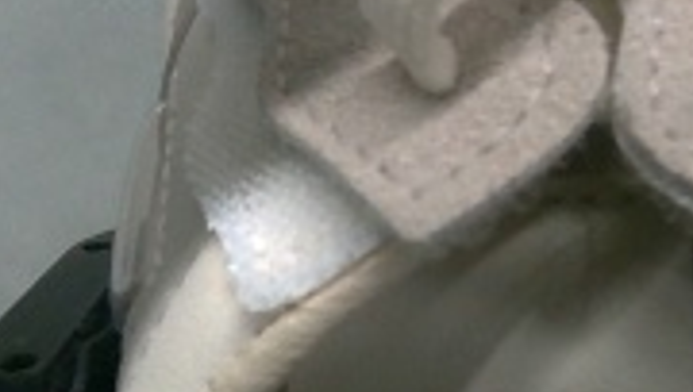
[INFO] nearer to lens (pixel (94,51) / pixel (63,286)): pixel (63,286)
[INFO] nearer to lens (pixel (90,324) / pixel (213,355)): pixel (213,355)
[INFO] camera range to pixel (244,128) (millimetres): 64
[INFO] pixel (252,351) distance from lens (millimetres): 58
[INFO] pixel (9,367) depth value (millimetres): 74
